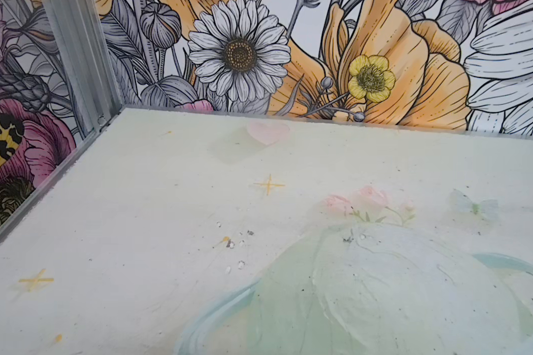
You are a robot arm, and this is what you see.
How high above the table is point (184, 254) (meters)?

0.000

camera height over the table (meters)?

0.209

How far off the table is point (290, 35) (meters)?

0.086

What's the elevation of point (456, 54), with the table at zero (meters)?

0.077

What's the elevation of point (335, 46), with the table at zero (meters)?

0.077

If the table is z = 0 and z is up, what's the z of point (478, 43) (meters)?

0.090

